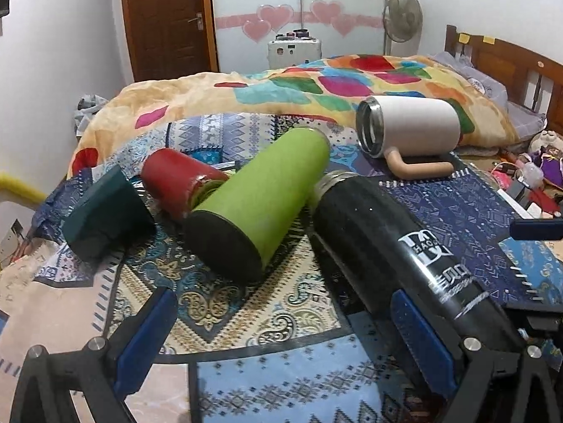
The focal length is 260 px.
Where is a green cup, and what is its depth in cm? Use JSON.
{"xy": [236, 229], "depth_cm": 15.2}
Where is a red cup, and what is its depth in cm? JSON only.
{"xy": [178, 180], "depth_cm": 21.1}
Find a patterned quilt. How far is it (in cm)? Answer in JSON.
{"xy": [327, 89], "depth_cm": 69.2}
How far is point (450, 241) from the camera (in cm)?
20.5
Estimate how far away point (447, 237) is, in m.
0.210
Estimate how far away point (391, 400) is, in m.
0.111
